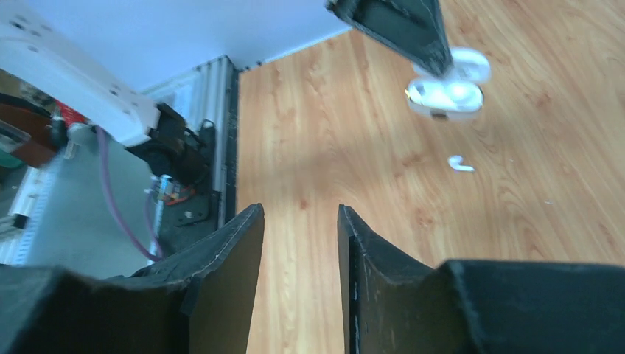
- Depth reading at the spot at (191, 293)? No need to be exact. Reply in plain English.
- Relative to the camera, the spot at (191, 293) sits at a depth of 6 centimetres.
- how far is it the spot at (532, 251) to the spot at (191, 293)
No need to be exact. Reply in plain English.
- From the spot at (532, 251) to the spot at (191, 293) it is 39 centimetres.
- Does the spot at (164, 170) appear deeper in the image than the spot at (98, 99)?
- Yes
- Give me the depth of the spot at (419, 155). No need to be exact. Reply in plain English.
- The camera is separated from the spot at (419, 155) by 44 centimetres.
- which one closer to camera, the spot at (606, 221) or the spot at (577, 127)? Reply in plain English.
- Between the spot at (606, 221) and the spot at (577, 127), the one more in the foreground is the spot at (606, 221).
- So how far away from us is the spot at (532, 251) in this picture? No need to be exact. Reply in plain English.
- The spot at (532, 251) has a depth from the camera of 34 centimetres.
